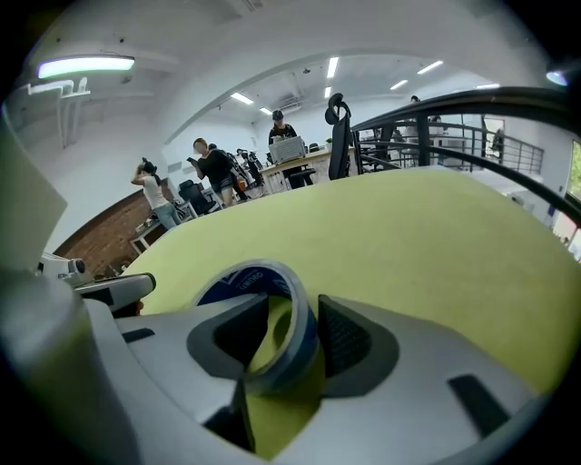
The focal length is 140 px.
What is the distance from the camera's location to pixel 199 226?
41.9 centimetres

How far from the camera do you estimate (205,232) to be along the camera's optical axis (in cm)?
34.7

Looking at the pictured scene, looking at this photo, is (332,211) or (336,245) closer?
(336,245)

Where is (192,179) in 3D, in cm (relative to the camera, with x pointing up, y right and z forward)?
(128.1, -248.7, 290.3)

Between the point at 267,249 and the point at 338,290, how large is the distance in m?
0.12

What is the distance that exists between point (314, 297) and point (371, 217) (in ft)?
0.48

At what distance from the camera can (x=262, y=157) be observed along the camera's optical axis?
18.391 feet

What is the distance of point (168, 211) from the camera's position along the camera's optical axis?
5.438 ft

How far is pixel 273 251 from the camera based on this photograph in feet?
0.62

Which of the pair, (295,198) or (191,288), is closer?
(191,288)

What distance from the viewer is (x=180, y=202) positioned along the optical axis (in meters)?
2.35

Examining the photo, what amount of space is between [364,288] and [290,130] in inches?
95.00

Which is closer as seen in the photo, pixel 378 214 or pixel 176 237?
pixel 378 214

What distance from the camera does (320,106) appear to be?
442.0 centimetres

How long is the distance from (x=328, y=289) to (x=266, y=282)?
56mm

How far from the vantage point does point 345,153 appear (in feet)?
2.24

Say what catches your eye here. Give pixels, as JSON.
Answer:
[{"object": "yellow-green table", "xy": [436, 245]}]

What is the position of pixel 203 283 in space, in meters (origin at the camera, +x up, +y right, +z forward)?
(-0.076, -0.125, 0.170)
